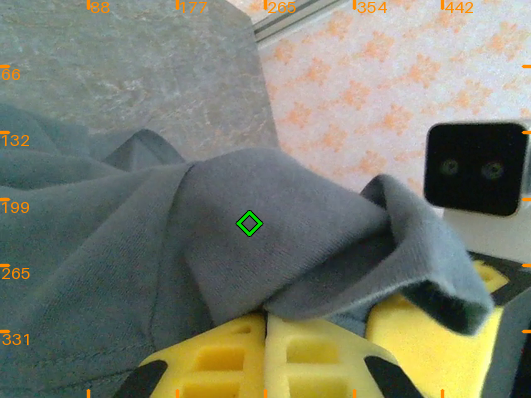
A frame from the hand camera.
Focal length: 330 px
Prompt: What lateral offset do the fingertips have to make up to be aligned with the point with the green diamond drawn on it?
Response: Should be 5 mm left.

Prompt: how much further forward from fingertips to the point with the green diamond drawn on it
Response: 7 mm ahead.

